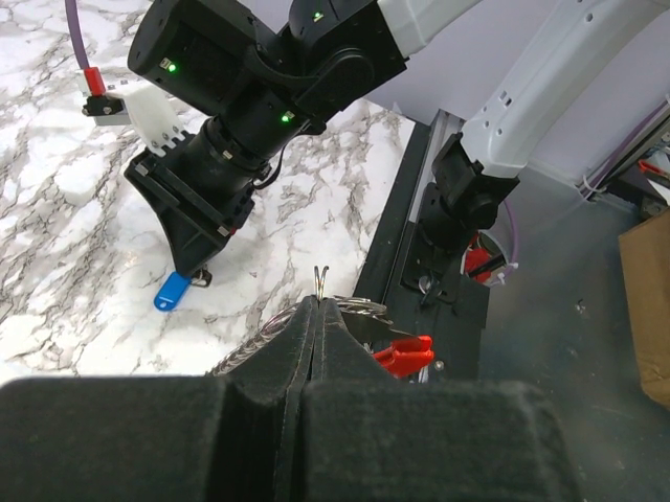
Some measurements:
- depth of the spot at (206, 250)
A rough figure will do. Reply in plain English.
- The range from the camera to the spot at (206, 250) is 37 centimeters.
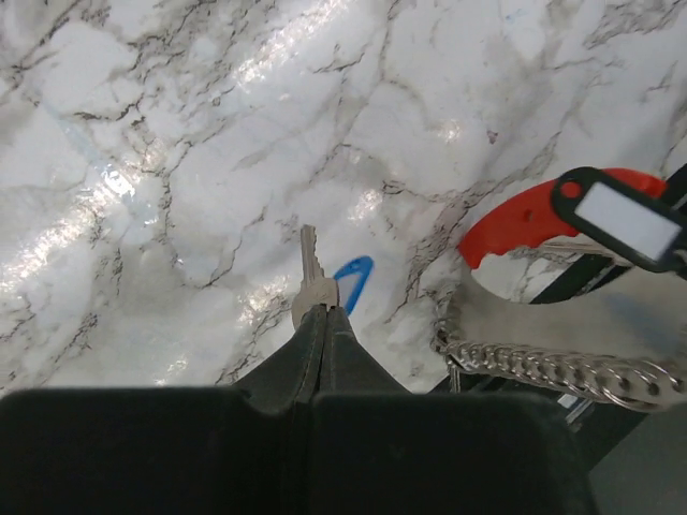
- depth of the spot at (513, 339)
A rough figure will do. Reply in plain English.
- The range from the camera to the spot at (513, 339) is 21 centimeters.
